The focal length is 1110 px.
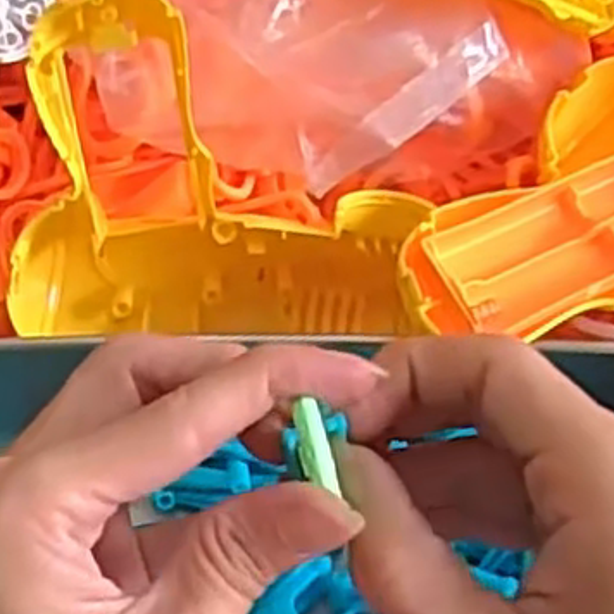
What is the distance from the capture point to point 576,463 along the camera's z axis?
22.6cm

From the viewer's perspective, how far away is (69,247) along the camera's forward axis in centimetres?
35.1

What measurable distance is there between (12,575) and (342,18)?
0.636 ft

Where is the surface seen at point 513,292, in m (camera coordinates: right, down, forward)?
(0.056, -0.005, 0.311)

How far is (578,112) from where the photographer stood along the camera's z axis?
0.34 meters

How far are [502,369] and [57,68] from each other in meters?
0.15

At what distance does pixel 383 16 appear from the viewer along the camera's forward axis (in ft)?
1.09

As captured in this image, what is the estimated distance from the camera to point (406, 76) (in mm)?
324

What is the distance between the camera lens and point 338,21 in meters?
0.33

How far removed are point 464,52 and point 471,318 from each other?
0.267 ft

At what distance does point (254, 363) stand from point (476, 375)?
0.157 feet

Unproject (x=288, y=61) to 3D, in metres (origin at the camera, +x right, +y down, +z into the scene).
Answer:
(-0.005, -0.073, 0.326)

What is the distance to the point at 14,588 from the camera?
0.701ft

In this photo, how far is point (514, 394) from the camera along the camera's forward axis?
236 millimetres

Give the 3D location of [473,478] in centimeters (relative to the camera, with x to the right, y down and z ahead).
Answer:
(3.9, 4.0, 27.1)

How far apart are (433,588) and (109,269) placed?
0.16 meters

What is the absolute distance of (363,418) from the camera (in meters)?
0.25

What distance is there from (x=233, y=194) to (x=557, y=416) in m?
0.15
